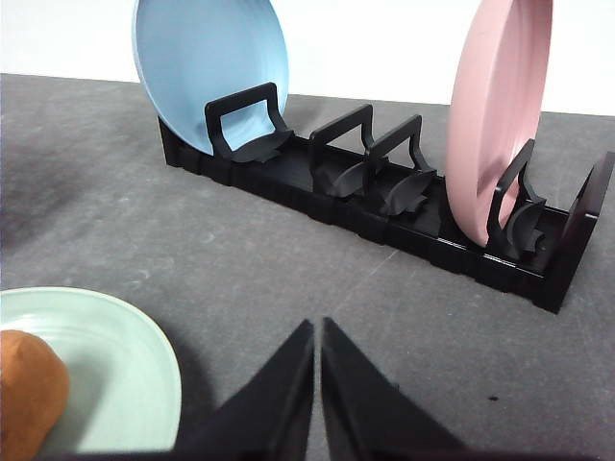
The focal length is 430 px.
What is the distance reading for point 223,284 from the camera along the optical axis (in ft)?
1.040

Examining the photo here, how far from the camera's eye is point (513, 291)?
31.6 centimetres

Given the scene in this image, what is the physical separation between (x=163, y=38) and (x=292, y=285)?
27.4cm

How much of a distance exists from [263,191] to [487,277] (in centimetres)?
21.6

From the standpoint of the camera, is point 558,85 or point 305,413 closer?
point 305,413

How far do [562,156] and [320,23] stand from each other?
1.257ft

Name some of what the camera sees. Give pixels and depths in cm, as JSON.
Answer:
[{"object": "green plate", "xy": [115, 355], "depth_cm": 25.1}, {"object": "rack", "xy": [383, 206], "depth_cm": 36.4}, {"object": "potato", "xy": [28, 392], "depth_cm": 19.3}]

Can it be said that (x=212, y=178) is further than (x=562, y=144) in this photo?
No

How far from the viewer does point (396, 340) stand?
0.276 meters

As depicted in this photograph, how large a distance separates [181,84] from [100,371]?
296mm

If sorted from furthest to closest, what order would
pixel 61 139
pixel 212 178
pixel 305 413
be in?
1. pixel 61 139
2. pixel 212 178
3. pixel 305 413

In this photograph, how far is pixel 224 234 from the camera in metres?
0.371

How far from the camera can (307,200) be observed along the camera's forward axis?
1.283 feet

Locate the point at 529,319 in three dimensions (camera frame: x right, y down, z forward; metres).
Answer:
(0.145, 0.061, 0.296)

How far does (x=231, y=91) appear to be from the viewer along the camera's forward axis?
1.599 ft

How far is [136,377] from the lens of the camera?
239mm

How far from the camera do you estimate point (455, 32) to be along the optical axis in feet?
2.052

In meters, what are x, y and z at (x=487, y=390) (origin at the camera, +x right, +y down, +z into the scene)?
(0.097, 0.091, 0.248)
